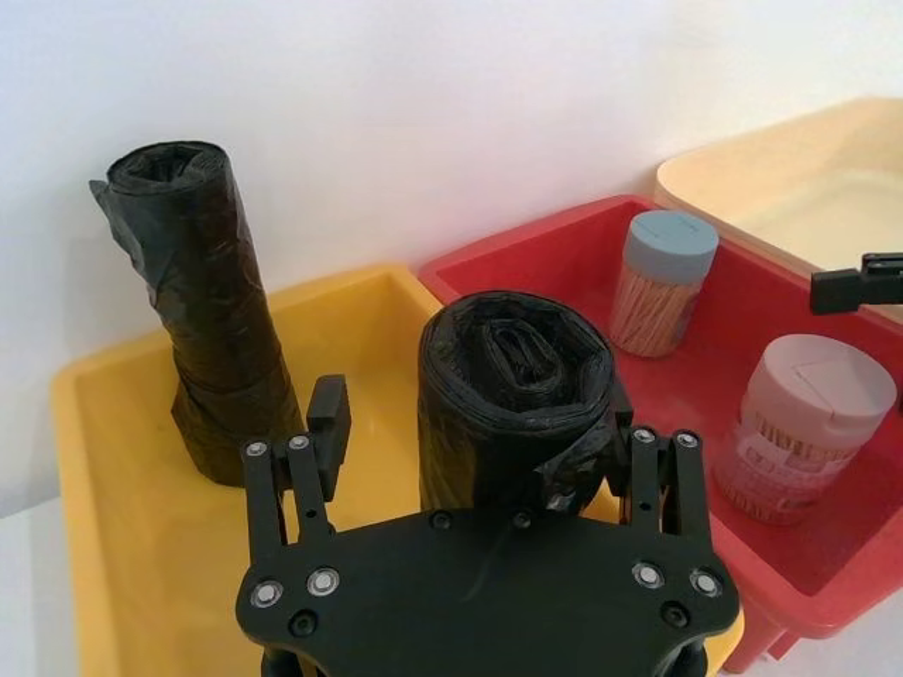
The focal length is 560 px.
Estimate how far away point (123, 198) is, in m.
0.19
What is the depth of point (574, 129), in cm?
35.2
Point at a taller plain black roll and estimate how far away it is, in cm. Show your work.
Pixel: (515, 416)
Edges: (419, 399), (608, 404)
Size in the image = √((608 − 419)² + (404 − 399)²) = 189 px
True size ≈ 4.5 cm
Distance = focal length × true size ÷ size in the image = 560 × 4.5 ÷ 189 = 13.3 cm
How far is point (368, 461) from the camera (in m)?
0.30
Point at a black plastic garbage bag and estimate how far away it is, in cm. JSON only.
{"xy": [171, 203], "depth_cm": 19.5}
